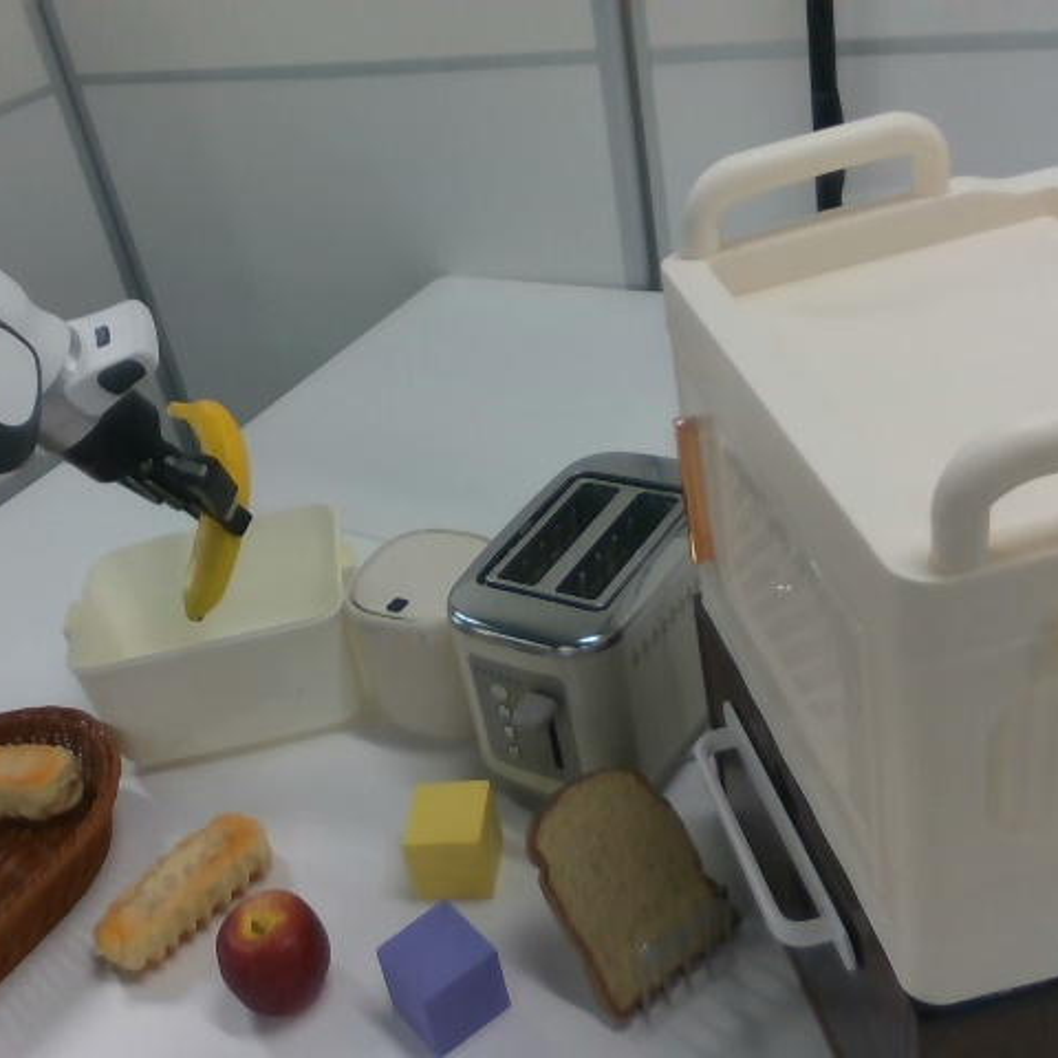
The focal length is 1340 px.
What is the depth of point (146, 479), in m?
1.030
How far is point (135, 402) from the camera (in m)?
0.997
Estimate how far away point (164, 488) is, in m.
1.038
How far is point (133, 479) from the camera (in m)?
1.050
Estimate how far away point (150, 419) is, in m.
1.006
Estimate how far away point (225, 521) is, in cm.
108.7
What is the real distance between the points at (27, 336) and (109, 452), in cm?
11.2
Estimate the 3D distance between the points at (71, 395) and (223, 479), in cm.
14.6
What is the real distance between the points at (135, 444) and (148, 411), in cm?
3.0
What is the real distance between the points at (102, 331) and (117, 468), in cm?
10.4
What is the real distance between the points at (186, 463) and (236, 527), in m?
0.097
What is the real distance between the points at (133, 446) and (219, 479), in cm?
7.3
